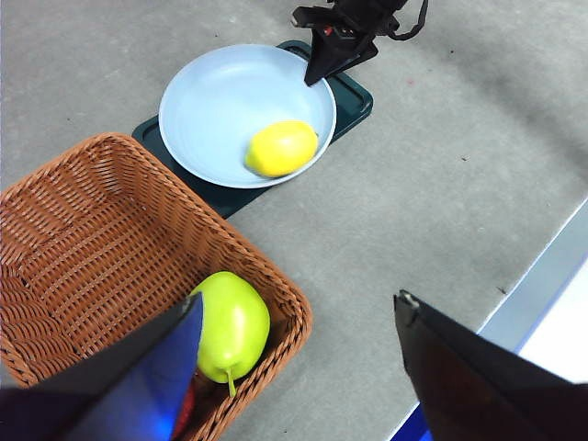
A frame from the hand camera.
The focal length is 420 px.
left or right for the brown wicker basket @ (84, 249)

Left

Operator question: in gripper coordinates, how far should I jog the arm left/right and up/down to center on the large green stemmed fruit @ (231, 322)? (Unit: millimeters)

53 millimeters left and 110 millimeters down

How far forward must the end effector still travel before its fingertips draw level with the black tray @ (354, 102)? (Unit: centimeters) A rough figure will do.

About 44 centimeters

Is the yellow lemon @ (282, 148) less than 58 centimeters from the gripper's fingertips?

Yes

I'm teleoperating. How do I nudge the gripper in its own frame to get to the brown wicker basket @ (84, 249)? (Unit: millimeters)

216 millimeters left, 101 millimeters down and 266 millimeters forward

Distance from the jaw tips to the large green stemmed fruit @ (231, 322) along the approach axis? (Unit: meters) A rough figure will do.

About 0.15 meters

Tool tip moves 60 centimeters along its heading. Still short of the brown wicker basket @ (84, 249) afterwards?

No

